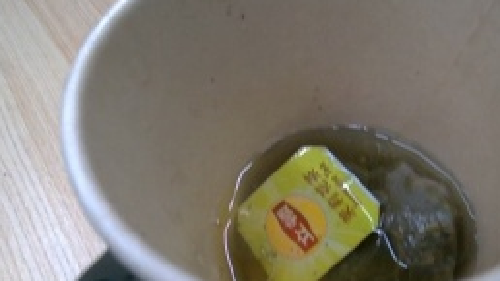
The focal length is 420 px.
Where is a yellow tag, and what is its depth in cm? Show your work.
Pixel: (309, 214)
Endpoints: (262, 262), (349, 175)
Size in the image = sqrt((349 - 262)^2 + (262 - 175)^2) = 123 px
Real size: about 2.7 cm
Depth = focal length * real size / size in the image = 420 * 2.7 / 123 = 9.2 cm
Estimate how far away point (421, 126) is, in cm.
9.1
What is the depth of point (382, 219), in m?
0.090
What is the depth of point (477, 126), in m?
0.079
